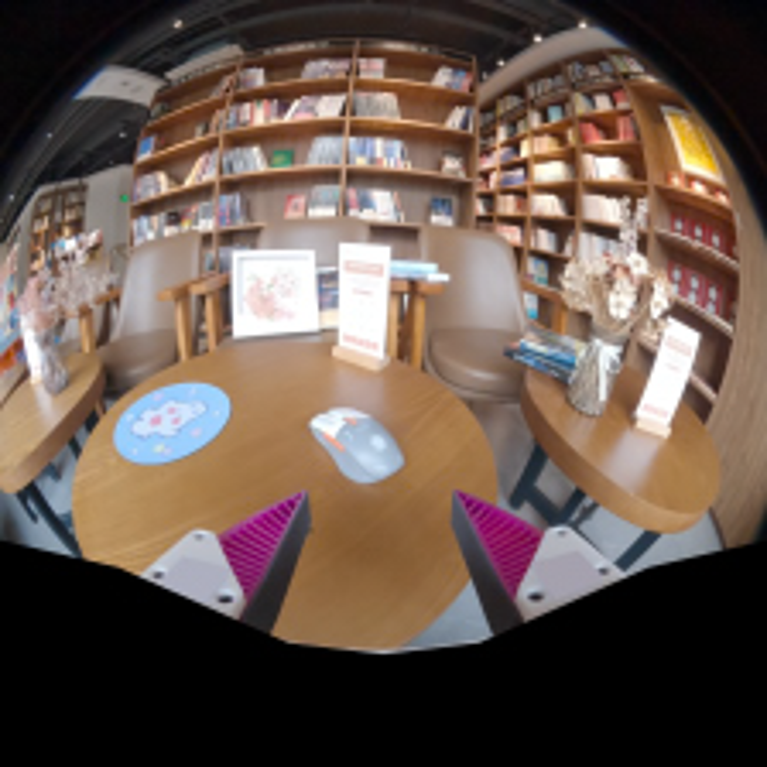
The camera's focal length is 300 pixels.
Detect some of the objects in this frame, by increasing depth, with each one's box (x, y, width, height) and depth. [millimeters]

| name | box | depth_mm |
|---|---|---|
| gray computer mouse | [308, 407, 96, 76] | 303 |
| round blue mouse pad | [113, 384, 116, 82] | 345 |
| glass vase | [568, 322, 62, 96] | 420 |
| white sign stand | [332, 243, 58, 127] | 477 |
| white framed picture | [229, 250, 89, 89] | 898 |
| brown leather chair | [96, 233, 106, 164] | 953 |
| brown leather chair | [192, 216, 178, 133] | 1032 |
| brown leather chair | [421, 226, 106, 178] | 1139 |
| book | [271, 147, 23, 21] | 1567 |
| book | [284, 192, 24, 27] | 1808 |
| book | [428, 195, 27, 31] | 1837 |

